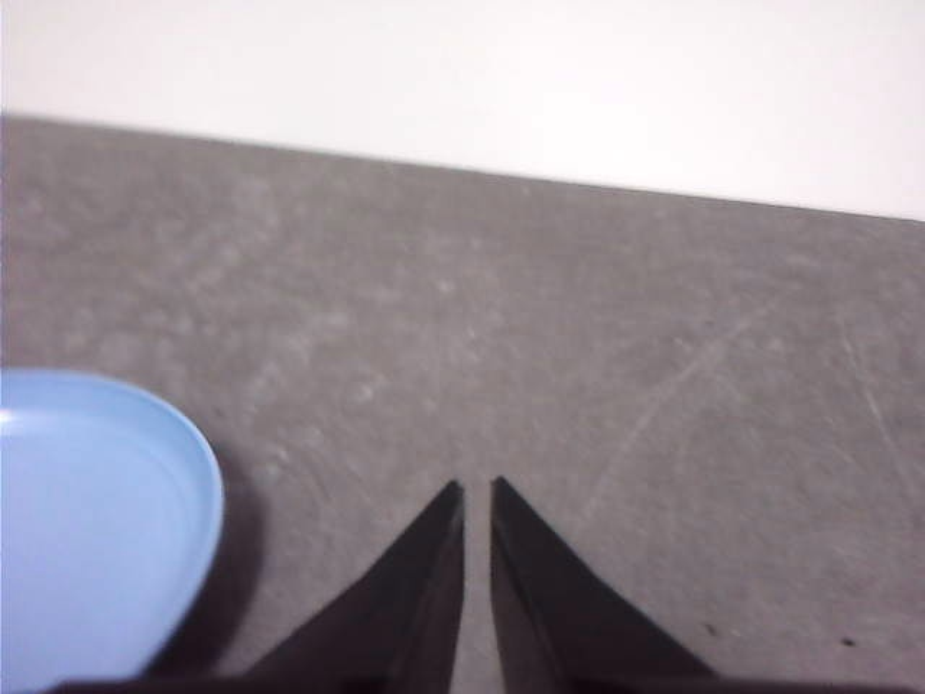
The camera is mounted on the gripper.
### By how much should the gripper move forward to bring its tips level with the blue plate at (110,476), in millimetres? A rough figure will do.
The blue plate at (110,476): 135 millimeters.

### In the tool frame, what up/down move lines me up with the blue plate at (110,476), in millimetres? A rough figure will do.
It's 80 millimeters down.

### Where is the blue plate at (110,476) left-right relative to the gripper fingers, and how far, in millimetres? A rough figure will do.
155 millimeters left, more or less.

